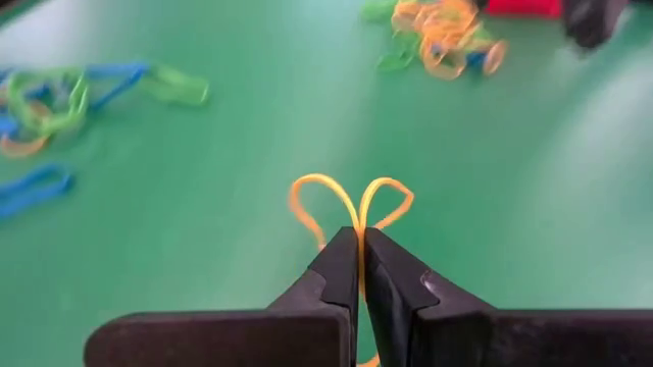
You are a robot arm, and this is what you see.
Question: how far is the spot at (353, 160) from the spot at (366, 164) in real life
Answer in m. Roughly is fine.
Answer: 0.01 m

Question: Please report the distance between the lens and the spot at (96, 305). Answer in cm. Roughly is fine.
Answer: 18 cm

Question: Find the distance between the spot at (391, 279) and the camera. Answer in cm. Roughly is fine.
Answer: 7 cm

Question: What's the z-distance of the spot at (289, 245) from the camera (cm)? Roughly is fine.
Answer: 22 cm

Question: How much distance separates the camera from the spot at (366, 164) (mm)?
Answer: 261 mm

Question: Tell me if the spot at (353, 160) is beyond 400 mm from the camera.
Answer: no

